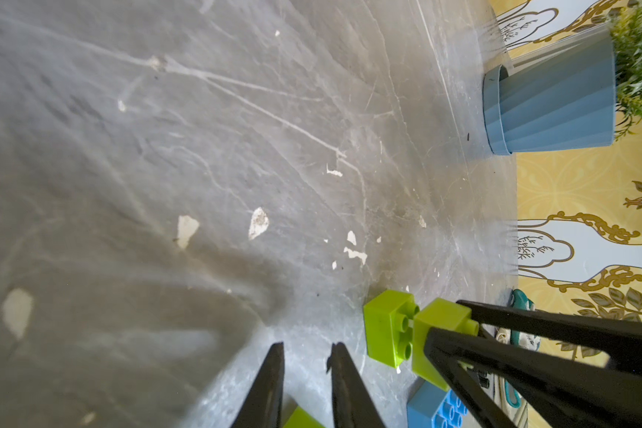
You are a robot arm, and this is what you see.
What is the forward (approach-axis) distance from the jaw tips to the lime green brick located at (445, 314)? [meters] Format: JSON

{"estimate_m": 0.036}

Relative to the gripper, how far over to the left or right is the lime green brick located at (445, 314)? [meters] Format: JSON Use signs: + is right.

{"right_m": 0.077}

